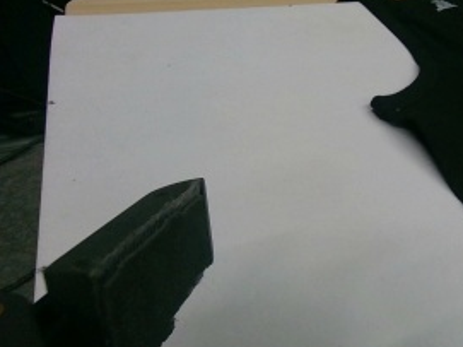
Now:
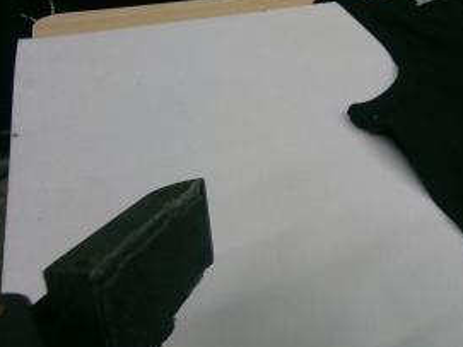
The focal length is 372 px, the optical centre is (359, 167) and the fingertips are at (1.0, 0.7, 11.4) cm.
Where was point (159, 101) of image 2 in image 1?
[189, 82]
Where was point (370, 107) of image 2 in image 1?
[393, 100]
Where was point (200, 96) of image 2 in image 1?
[229, 80]
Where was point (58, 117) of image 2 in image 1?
[92, 89]
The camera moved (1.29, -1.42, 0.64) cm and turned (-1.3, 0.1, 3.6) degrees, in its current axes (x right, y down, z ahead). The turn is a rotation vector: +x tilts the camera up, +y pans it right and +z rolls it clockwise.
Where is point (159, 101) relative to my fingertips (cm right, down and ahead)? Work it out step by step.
Match in image 1: (189, 82)
Lens distortion: small
With the camera's turn undone = (189, 82) rotated by (1.3, -0.1, -3.6) degrees = (182, 84)
Shift in x = 182 - 159 = 23 px
Pixels from centre = 182 - 359 = -177 px
Depth = (focal length · move right - pixels from centre · move ahead) / shift = (372 · 1.29 - (-177) · 0.64) / 23 = (479.88 - (-113.28)) / 23 = 593.16 / 23 = 25.8 cm
Right of the camera = (x - centre x) · depth / focal length = (159 - 359) · 25.8 / 372 = -13.9 cm
Down from the camera = (y - centre y) · depth / focal length = (101 - 167) · 25.8 / 372 = -4.6 cm
Offset = (right, down, depth) - fingertips = (-13.9, -4.6, 25.8) - (1.0, 0.7, 11.4) = (-14.9, -5.3, 14.4) cm
Between the fingers? no
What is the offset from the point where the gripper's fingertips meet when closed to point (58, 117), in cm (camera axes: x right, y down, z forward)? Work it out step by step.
Match in image 1: (92, 89)
Lens distortion: small
With the camera's turn undone = (92, 89) rotated by (1.3, -0.1, -3.6) degrees = (85, 97)
Shift in x = 85 - 58 = 27 px
Pixels from centre = 85 - 359 = -274 px
Depth = (focal length · move right - pixels from centre · move ahead) / shift = (372 · 1.29 - (-274) · 0.64) / 27 = (479.88 - (-175.36)) / 27 = 655.24 / 27 = 24.3 cm
Right of the camera ≈ -19.8 cm
Down from the camera ≈ -3.4 cm
Offset = (right, down, depth) - fingertips = (-19.8, -3.4, 24.3) - (1.0, 0.7, 11.4) = (-20.8, -4.1, 12.9) cm
Between the fingers? no
